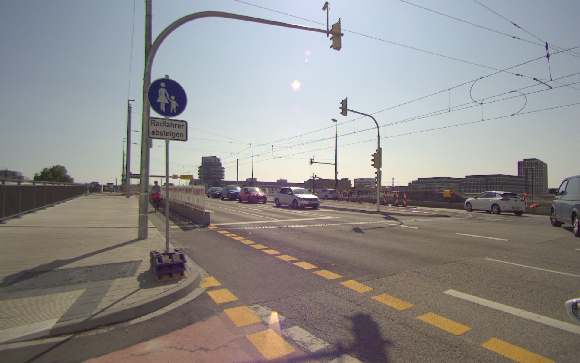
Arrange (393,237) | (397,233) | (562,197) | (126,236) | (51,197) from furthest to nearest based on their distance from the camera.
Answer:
1. (51,197)
2. (562,197)
3. (397,233)
4. (393,237)
5. (126,236)

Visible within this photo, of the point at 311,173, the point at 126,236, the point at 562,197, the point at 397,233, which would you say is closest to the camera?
the point at 126,236

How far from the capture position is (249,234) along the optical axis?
29.6 ft

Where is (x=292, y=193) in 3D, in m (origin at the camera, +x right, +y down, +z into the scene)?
(0.05, 0.65, 20.72)

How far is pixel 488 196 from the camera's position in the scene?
1950 cm

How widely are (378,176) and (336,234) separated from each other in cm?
969

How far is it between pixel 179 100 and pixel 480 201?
21.4 m

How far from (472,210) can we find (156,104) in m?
19.2

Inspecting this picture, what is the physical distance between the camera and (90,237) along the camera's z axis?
7228mm

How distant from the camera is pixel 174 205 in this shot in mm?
18505

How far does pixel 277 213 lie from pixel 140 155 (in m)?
8.84

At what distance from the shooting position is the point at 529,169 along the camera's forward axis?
1937 inches

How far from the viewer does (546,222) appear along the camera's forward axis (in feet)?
39.2

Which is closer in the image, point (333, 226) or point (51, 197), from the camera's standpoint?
point (333, 226)

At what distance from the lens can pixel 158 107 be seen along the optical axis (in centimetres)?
466

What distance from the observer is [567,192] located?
1001cm

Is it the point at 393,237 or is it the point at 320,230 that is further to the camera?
the point at 320,230

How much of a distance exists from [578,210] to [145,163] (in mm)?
12519

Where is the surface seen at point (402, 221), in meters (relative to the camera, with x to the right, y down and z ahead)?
(4.40, 1.45, 11.83)

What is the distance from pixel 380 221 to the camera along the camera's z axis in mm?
12046

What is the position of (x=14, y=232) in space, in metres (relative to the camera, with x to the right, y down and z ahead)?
(-6.88, 1.16, 7.36)

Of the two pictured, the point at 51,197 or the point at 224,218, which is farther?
the point at 51,197

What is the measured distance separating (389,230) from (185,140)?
725 cm
